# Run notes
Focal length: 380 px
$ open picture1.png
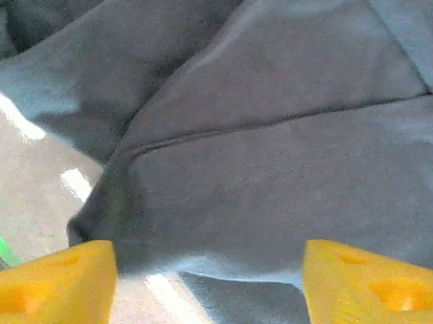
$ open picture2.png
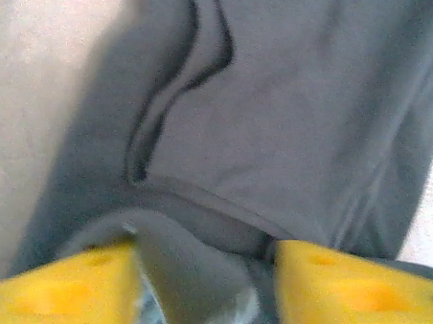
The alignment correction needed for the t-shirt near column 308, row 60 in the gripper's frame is 5.0 centimeters right and 1.7 centimeters up.
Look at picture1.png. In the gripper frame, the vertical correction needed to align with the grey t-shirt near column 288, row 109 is 0.6 centimeters up.
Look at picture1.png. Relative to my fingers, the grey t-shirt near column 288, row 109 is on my right.
